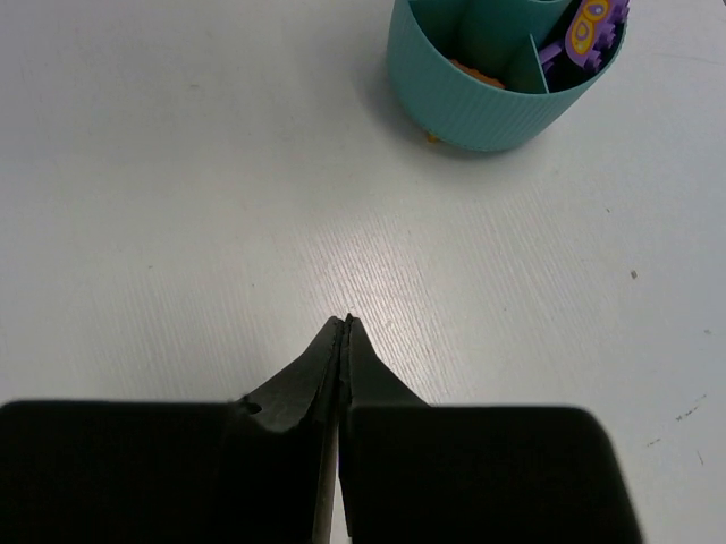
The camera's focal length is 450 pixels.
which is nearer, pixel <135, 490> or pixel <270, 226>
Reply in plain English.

Weighing pixel <135, 490> against pixel <270, 226> for camera distance, the nearer is pixel <135, 490>.

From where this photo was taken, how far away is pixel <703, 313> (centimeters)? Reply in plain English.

Along the camera's viewing axis, pixel <703, 313> is 34.9cm out.

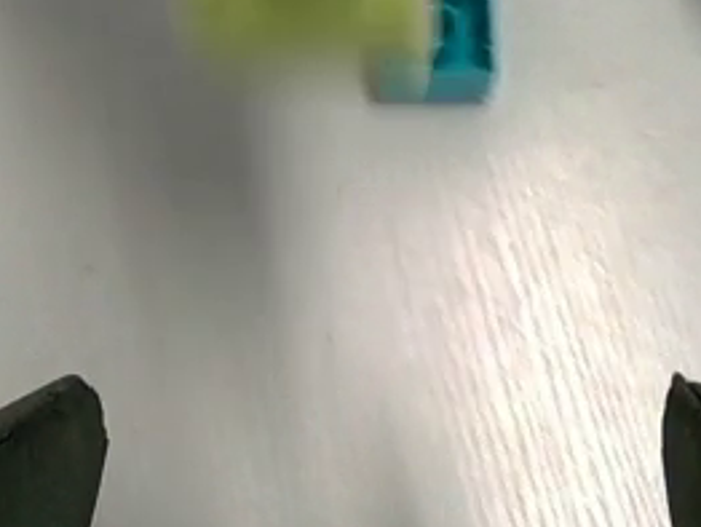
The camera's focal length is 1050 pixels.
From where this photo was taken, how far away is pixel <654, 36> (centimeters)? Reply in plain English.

Along the camera's viewing axis, pixel <654, 36> is 31.5cm out.

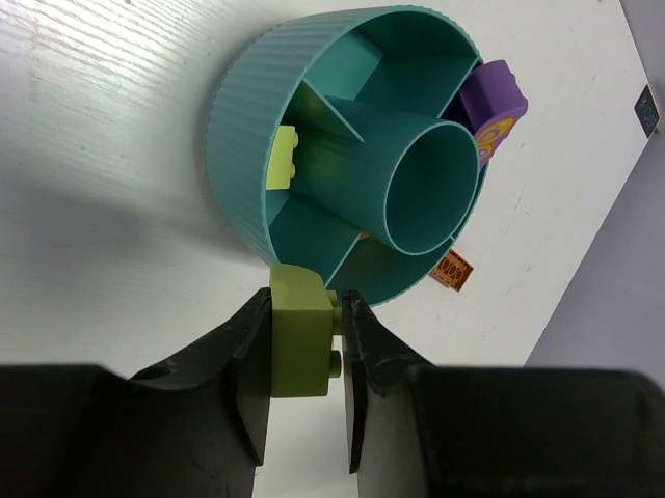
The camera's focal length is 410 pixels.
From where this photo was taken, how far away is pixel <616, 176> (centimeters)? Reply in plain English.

Along the camera's viewing axis, pixel <616, 176> is 60.0cm out.

